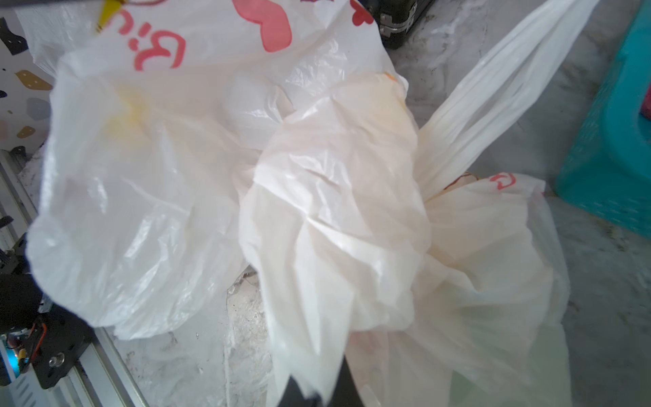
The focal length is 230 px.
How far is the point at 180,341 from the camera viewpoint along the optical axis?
24.6cm

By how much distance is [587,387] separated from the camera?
0.546 ft

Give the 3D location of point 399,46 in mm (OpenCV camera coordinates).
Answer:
(95, -174, 274)

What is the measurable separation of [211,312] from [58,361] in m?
0.187

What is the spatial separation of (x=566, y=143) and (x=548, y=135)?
15 mm

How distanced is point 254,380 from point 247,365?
0.014 meters

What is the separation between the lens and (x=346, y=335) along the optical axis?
0.081m

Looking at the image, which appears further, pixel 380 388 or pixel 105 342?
pixel 105 342

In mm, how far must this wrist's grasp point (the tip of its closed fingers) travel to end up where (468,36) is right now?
325

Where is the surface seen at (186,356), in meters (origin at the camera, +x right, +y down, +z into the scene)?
(-0.142, 0.152, 0.240)

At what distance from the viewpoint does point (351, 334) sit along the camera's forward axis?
0.492 ft

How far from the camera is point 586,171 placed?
163mm

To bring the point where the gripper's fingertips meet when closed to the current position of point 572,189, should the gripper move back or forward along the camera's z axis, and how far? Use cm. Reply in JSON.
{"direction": "forward", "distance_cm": 8.6}

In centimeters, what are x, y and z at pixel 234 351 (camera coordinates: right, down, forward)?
(-8.7, 14.0, 23.0)

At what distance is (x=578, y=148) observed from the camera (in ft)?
0.589

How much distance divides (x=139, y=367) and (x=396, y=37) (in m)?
0.446

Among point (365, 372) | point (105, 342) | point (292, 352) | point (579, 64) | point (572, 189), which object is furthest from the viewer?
point (105, 342)

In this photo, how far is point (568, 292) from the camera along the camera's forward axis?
17.9cm

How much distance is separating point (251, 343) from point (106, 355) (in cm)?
18.3

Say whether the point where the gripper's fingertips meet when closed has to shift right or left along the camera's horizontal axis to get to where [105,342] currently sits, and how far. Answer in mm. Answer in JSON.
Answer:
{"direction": "left", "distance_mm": 254}

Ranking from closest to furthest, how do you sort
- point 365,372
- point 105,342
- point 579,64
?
point 365,372, point 579,64, point 105,342

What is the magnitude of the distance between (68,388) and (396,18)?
527 millimetres

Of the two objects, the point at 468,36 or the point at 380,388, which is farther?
the point at 468,36

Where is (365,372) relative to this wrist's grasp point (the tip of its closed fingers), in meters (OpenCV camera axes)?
(0.029, 0.053, 0.054)

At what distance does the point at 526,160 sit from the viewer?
0.696ft

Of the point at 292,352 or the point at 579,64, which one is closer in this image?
the point at 292,352

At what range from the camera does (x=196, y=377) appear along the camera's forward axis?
0.763ft
